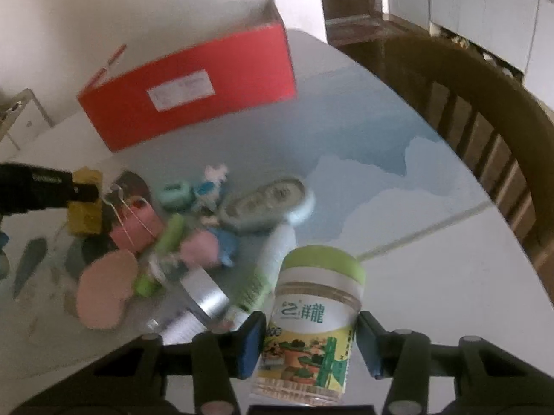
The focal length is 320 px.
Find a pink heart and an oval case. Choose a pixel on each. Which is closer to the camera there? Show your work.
Pink heart: at (105, 290), depth ~ 22.9 cm
Oval case: at (268, 204), depth ~ 26.2 cm
Compare the depths: 22.9 < 26.2
Closer to the camera: pink heart
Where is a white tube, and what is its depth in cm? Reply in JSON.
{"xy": [268, 269], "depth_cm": 22.5}
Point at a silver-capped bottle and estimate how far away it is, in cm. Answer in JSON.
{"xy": [200, 298], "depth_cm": 19.7}
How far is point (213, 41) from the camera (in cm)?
28.8
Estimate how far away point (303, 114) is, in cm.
35.5
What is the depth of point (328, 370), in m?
0.122
